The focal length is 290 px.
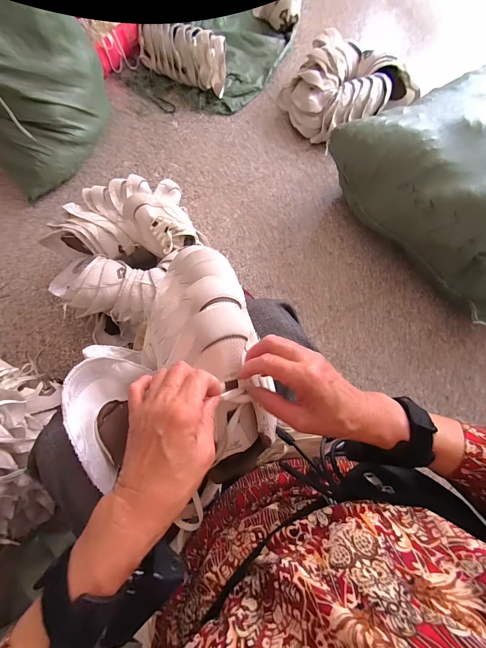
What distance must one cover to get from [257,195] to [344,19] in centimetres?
113.9

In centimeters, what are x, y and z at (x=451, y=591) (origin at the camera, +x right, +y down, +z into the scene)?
(13.9, 17.8, 19.0)

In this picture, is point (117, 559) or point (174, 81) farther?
point (174, 81)

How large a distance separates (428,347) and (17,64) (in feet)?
4.728

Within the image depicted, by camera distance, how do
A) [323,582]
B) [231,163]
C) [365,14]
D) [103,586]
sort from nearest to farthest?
[103,586] → [323,582] → [231,163] → [365,14]

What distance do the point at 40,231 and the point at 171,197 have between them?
54.9cm

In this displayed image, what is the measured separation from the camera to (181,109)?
119.0 cm

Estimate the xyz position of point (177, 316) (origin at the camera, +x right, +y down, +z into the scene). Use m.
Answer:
(-0.079, -0.009, 0.347)

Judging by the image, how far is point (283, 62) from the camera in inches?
49.96

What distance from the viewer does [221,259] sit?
0.390m

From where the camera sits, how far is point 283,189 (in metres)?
1.084

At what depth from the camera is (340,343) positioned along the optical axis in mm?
912

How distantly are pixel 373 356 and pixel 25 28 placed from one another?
1.340m

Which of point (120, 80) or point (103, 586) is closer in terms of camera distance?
point (103, 586)

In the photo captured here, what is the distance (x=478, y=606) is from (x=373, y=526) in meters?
0.076

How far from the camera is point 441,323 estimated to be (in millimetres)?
935

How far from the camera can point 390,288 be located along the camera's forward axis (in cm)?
97.6

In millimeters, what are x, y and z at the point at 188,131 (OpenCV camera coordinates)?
(-222, -780, 1158)

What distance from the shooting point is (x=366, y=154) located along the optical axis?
84.8cm

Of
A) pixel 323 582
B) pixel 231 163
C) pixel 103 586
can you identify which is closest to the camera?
pixel 103 586

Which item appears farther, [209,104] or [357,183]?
[209,104]

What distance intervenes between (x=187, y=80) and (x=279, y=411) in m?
1.434

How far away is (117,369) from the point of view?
0.367 metres
